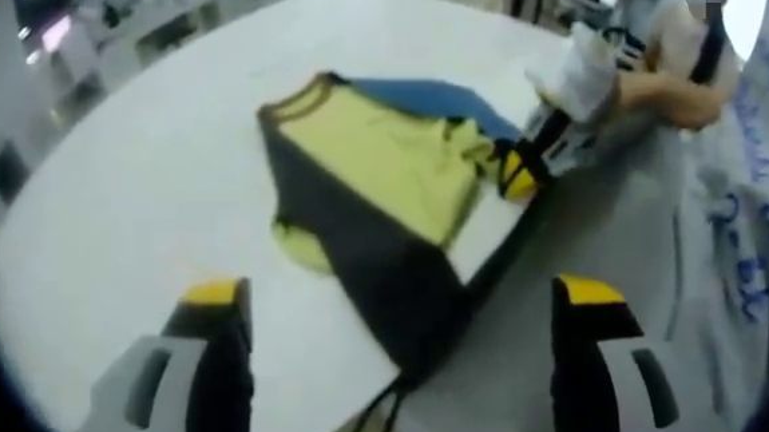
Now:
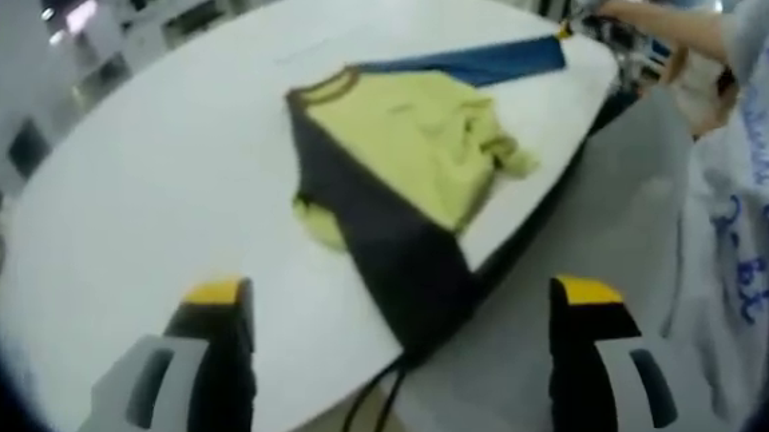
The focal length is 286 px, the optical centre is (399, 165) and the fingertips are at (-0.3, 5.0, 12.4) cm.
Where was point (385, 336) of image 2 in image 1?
[380, 358]
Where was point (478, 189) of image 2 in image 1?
[462, 200]
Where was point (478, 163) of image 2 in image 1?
[460, 172]
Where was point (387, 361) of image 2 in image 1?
[384, 383]
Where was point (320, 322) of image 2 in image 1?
[311, 349]
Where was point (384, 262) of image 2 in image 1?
[372, 282]
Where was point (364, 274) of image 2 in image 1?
[353, 297]
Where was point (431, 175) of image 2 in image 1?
[412, 188]
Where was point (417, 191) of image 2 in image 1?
[399, 206]
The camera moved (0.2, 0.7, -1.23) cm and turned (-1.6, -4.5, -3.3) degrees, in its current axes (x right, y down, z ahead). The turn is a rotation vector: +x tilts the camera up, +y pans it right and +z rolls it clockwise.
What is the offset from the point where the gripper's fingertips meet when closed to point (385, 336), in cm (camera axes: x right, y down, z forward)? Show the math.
Match in image 1: (380, 358)
Lens distortion: too large to triangulate
Depth ≈ 22.2 cm
Right of the camera ≈ -1.3 cm
Down from the camera ≈ 15.3 cm
From the fingertips = (right, down, depth) - fingertips = (-1.3, 15.3, 22.2) - (-0.3, 5.0, 12.4) = (-1.0, 10.3, 9.8) cm
Would closing now pinch that exact spot? no
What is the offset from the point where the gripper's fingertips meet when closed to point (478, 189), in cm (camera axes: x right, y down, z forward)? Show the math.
Match in image 1: (462, 200)
Lens distortion: small
Without the rotation = (462, 200) rotated by (1.6, 4.5, 3.3) degrees = (484, 197)
Shift in y = 197 - 189 = 8 px, too small to triangulate
Depth ≈ 30.4 cm
Right of the camera ≈ 8.6 cm
Down from the camera ≈ 2.6 cm
From the fingertips = (right, down, depth) - fingertips = (8.6, 2.6, 30.4) - (-0.3, 5.0, 12.4) = (8.9, -2.4, 18.0) cm
Would closing now pinch that exact spot? no
